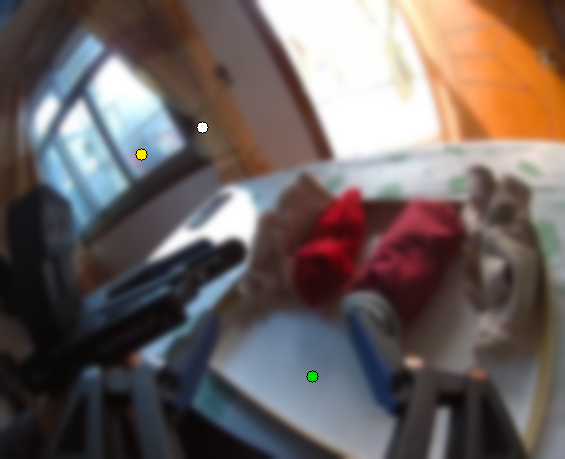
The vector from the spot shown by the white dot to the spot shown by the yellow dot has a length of 569 millimeters.
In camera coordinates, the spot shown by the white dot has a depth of 1002 millimeters.
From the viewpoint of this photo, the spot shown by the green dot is 164 millimeters away.
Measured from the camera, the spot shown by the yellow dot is 1263 millimeters away.
